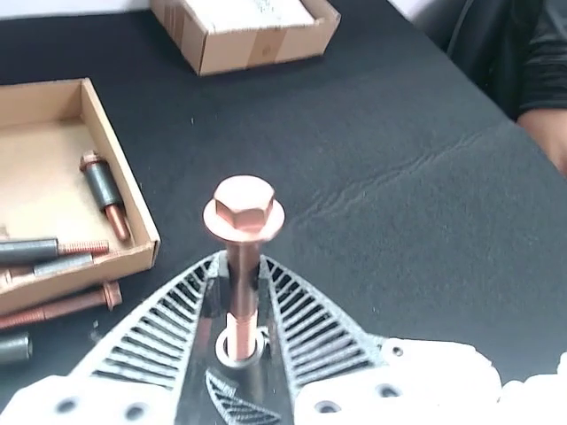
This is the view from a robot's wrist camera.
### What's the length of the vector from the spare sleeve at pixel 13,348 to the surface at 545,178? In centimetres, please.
66 cm

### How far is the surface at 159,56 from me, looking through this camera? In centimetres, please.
55 cm

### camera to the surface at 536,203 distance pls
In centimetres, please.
54 cm

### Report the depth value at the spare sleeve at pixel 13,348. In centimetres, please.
26 cm

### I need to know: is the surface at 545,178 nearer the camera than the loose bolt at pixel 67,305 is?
no

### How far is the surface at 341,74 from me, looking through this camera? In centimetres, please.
65 cm

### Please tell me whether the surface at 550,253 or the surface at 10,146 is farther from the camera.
the surface at 550,253

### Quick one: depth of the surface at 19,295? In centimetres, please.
27 cm

